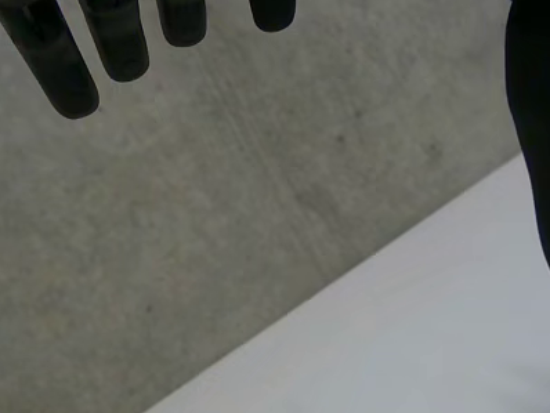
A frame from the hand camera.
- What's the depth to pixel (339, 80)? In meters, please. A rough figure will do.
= 0.69
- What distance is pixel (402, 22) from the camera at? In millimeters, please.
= 707
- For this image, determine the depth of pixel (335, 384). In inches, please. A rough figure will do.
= 18
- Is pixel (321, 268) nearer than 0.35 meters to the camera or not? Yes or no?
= No
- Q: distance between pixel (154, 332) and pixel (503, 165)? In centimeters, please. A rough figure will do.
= 53
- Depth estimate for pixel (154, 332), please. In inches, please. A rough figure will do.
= 25
